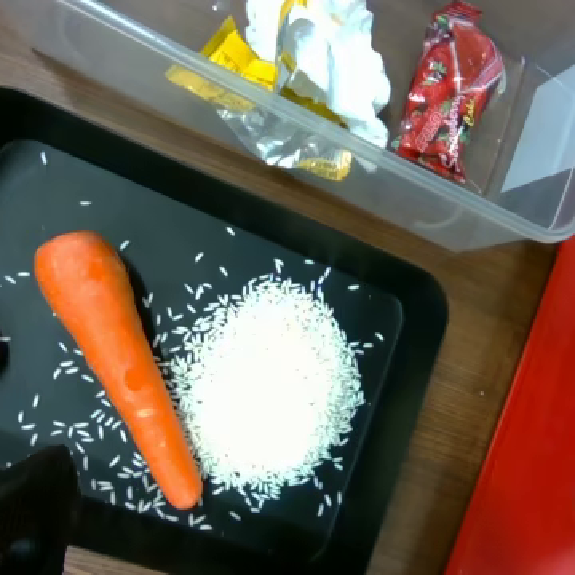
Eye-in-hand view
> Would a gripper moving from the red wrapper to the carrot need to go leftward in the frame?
Yes.
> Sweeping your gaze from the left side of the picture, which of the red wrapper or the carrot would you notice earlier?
The carrot.
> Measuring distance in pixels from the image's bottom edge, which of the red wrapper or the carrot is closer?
The carrot.
